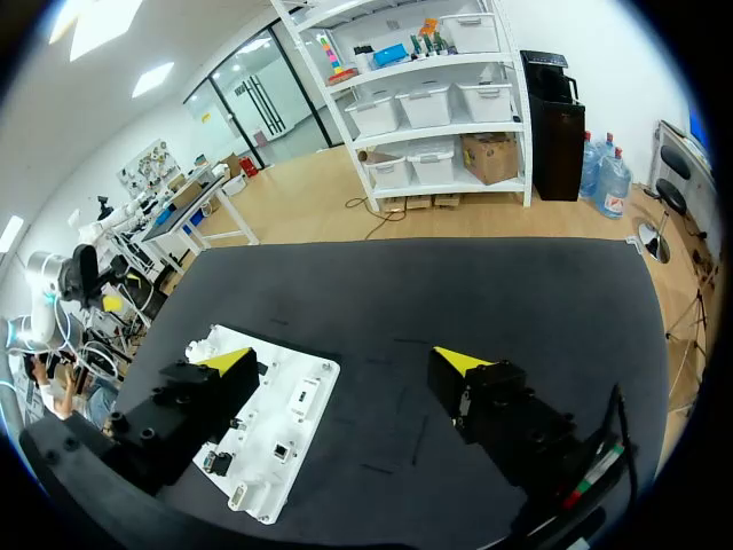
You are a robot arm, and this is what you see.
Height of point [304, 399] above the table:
2.6cm
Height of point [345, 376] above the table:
0.0cm
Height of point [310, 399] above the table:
2.6cm
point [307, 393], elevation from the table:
2.6cm
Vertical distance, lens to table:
26.9cm
